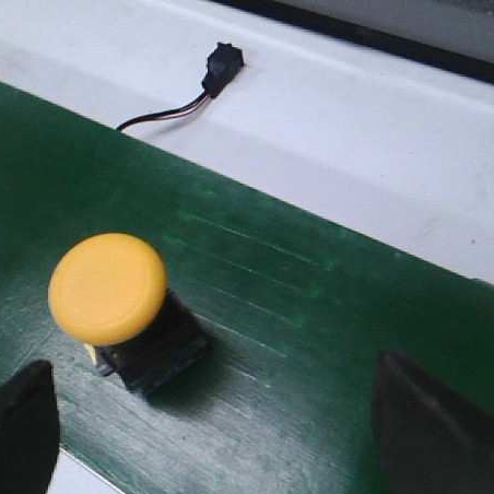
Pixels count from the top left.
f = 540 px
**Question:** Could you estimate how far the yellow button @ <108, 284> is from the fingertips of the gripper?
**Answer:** ~2.7 inches.

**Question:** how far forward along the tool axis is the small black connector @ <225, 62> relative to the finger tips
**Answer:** ~12.1 inches.

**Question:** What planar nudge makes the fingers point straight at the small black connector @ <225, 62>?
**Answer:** Right by 0.2 inches, up by 2.4 inches.

